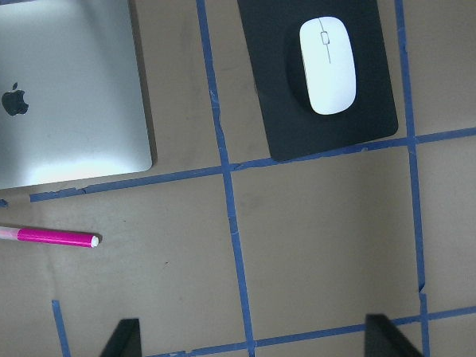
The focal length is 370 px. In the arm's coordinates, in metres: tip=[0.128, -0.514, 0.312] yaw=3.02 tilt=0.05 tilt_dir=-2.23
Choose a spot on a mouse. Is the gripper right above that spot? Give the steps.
Mouse: at (326, 48)
Spot straight below the gripper: (228, 222)
Error right in the picture ≈ 0.116 m
Error up in the picture ≈ 0.205 m
Picture right, in the arm's axes = (cos(yaw), sin(yaw)) = (cos(3.02), sin(3.02)) = (-0.993, 0.121)
Picture up, in the arm's axes = (-sin(yaw), cos(yaw)) = (-0.121, -0.993)
Move = error right * picture right + error up * picture up = 0.116 * (-0.993, 0.121) + 0.205 * (-0.121, -0.993) = (-0.140, -0.190) m
Target = tip + move = (0.128, -0.514) + (-0.140, -0.190) = (-0.012, -0.704) m
Length of the move = sqrt((-0.140)^2 + (-0.190)^2) = 0.236 m
Lined up (within 0.02 m)? 0.236 >= 0.02, so no
